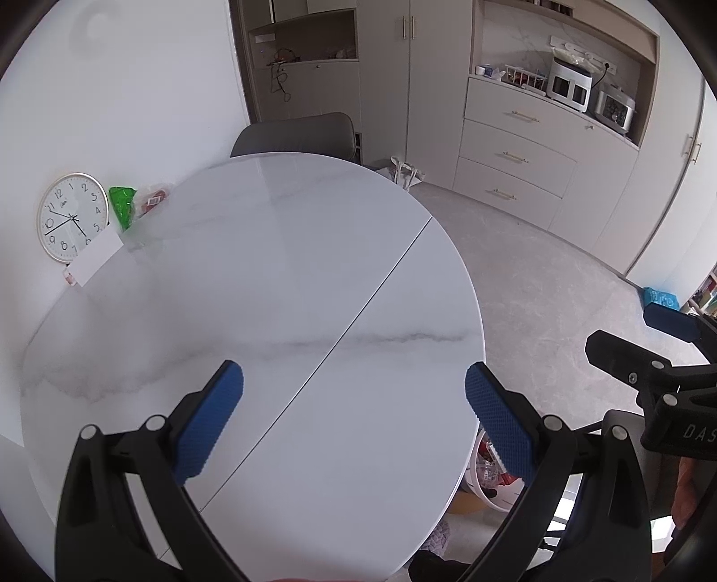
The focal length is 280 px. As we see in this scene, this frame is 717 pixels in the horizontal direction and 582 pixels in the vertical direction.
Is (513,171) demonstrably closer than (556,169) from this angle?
No

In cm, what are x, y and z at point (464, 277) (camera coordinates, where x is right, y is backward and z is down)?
(19.8, -45.8, -2.4)

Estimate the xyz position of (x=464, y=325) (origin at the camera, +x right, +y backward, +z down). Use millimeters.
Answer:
(172, -400, 53)

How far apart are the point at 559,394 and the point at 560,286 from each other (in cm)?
71.6

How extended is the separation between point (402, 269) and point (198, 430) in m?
0.434

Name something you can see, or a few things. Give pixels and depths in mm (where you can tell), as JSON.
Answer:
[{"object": "white card", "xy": [94, 260]}, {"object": "green wrapper", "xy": [122, 207], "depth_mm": 585}, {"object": "wall clock", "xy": [72, 217]}, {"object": "grey chair", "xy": [294, 134], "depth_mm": 855}, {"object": "basket", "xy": [482, 479]}, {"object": "red-and-clear packet", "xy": [155, 198]}]

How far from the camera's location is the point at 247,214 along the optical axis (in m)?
0.610

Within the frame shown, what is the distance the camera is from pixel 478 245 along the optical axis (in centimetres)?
157.9

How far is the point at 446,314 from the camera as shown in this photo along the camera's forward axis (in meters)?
0.415

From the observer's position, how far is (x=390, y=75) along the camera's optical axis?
144.6 centimetres

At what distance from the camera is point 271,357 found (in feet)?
1.253

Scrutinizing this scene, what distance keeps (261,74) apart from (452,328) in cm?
277.0

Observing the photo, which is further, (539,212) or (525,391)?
(539,212)

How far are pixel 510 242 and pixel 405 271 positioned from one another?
150.1 centimetres

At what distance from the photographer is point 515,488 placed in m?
0.482

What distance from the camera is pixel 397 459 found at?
0.945 ft

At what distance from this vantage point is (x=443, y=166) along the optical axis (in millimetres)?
1796

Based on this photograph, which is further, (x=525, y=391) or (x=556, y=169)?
(x=556, y=169)
